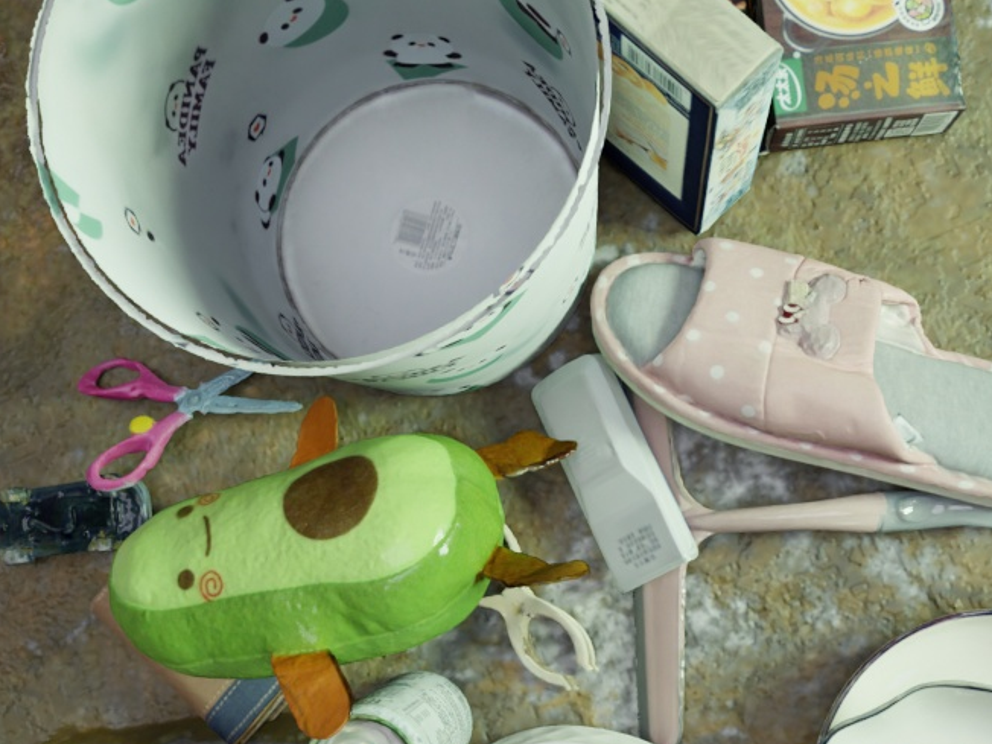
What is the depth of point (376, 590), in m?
0.636
